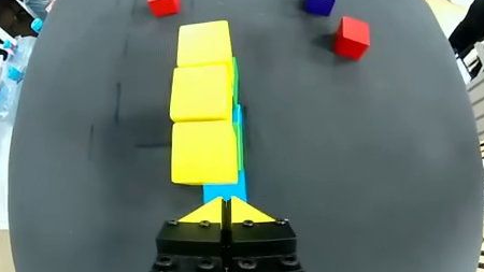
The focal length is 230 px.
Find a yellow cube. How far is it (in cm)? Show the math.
Pixel: (204, 145)
Opposite edges: (172, 153), (236, 151)
Size in the image = sqrt((236 - 172)**2 + (153 - 151)**2) = 64 px
Physical size ~ 3.2 cm
Distance from the camera = focal length * physical size / size in the image = 230 * 3.2 / 64 = 11.5 cm
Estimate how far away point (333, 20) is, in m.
0.231
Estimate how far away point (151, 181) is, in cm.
19.5
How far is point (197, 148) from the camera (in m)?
0.110
